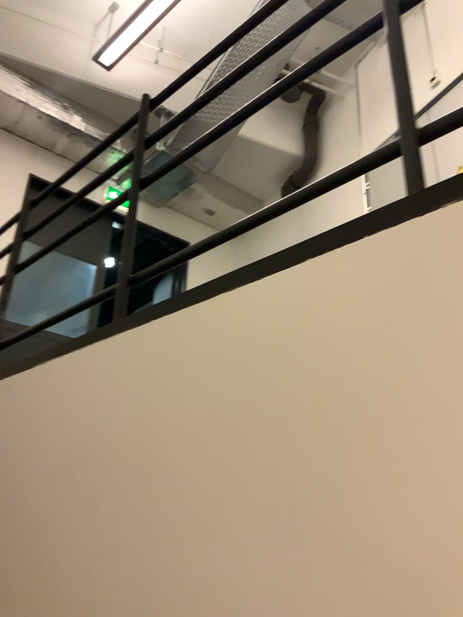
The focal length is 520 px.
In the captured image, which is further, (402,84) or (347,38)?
(347,38)

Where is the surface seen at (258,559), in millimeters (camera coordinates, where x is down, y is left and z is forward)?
(433, -46, 867)

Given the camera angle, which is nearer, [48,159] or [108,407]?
[108,407]

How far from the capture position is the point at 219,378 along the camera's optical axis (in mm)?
1089

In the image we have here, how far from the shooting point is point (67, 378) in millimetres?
1553

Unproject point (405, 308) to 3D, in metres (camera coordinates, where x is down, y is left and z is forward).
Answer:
(0.01, -0.28, 0.83)

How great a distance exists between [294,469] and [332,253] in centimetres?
40

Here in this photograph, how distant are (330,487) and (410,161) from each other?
0.60m

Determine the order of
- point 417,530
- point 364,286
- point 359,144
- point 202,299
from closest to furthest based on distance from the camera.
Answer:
point 417,530, point 364,286, point 202,299, point 359,144

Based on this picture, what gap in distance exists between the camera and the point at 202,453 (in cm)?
104

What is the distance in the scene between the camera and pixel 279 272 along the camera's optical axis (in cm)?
108

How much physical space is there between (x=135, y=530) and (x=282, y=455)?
0.42 m

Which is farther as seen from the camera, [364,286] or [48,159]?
[48,159]

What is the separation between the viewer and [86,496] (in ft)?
4.17

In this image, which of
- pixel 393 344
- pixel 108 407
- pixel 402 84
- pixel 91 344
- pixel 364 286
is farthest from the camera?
pixel 91 344

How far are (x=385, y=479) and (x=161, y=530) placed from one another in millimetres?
516

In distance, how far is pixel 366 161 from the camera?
39.3 inches

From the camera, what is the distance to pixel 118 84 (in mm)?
4656

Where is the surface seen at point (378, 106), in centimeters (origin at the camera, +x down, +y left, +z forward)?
(-159, -120, 419)

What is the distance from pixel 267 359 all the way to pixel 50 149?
4565mm

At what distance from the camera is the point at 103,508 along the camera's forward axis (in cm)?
121

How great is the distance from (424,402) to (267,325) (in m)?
0.37

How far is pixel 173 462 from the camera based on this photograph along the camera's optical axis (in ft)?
3.59
